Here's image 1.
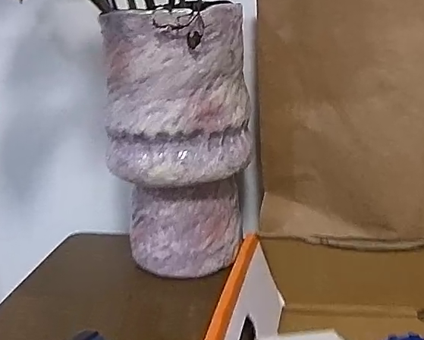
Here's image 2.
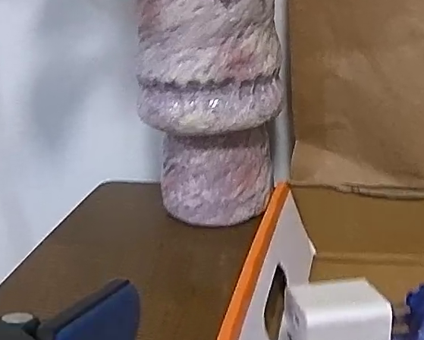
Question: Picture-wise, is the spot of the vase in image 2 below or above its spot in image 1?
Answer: above

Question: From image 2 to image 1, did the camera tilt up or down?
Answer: up

